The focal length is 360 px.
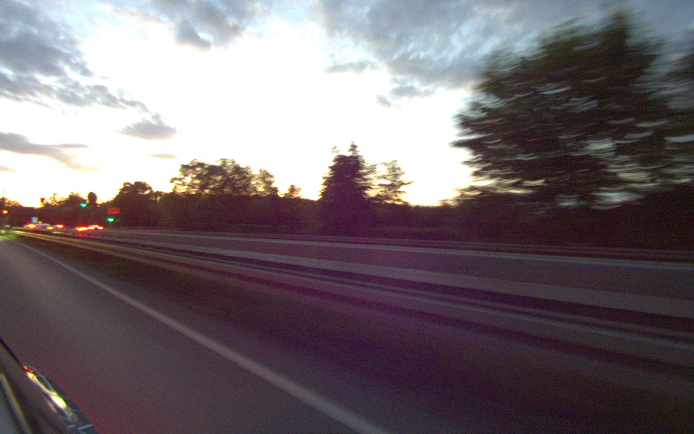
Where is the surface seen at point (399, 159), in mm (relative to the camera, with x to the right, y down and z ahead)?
(7723, -7340, 48245)

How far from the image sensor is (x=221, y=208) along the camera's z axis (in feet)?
186

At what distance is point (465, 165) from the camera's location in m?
23.4

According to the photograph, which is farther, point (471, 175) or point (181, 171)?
point (181, 171)

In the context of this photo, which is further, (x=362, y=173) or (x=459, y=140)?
(x=362, y=173)

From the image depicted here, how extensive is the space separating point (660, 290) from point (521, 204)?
63.4 ft

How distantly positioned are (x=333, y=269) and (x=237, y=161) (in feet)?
166

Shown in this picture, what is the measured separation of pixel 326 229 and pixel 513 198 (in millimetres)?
22773

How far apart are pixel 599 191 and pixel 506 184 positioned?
17.9 ft

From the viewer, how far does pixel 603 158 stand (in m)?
17.5

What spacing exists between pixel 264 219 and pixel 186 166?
1793 centimetres

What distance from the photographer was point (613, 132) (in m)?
18.3

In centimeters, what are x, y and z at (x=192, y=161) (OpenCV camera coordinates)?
(-2630, -940, 6367)

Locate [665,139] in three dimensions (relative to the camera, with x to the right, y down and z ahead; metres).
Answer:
(13.15, -3.03, 14.63)

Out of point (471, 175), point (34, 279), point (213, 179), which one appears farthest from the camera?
point (213, 179)

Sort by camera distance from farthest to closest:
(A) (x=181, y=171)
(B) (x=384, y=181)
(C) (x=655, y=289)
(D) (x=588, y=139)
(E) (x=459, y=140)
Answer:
1. (A) (x=181, y=171)
2. (B) (x=384, y=181)
3. (E) (x=459, y=140)
4. (D) (x=588, y=139)
5. (C) (x=655, y=289)

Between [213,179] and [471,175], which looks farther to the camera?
[213,179]

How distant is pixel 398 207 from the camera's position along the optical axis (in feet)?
162

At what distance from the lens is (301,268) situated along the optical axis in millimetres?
12092

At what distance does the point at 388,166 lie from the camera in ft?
161

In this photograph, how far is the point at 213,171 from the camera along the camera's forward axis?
5565 centimetres

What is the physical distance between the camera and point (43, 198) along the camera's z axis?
205ft

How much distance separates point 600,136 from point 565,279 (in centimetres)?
1835
